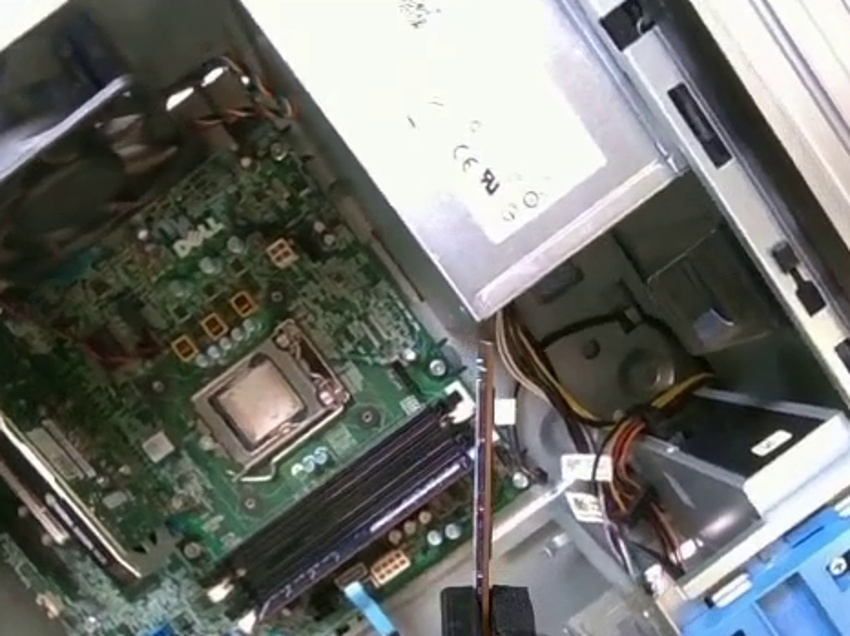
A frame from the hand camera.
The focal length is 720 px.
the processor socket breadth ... 2.6 inches.
